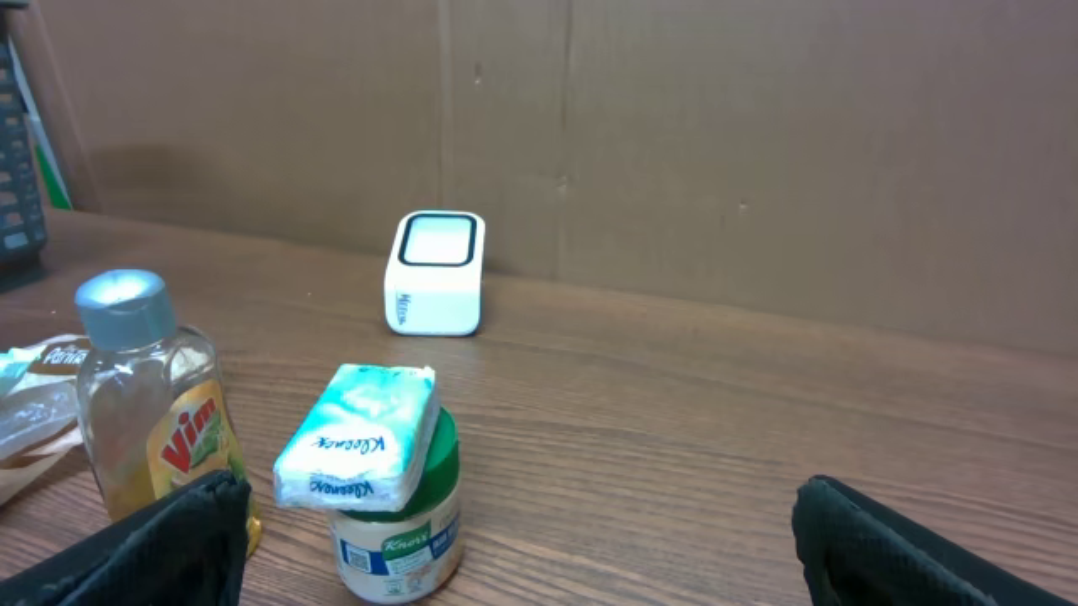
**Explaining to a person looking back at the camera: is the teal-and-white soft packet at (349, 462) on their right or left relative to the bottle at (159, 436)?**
Left

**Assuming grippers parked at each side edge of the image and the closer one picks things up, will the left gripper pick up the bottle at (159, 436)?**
Yes

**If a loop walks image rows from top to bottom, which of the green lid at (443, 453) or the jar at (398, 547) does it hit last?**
The jar

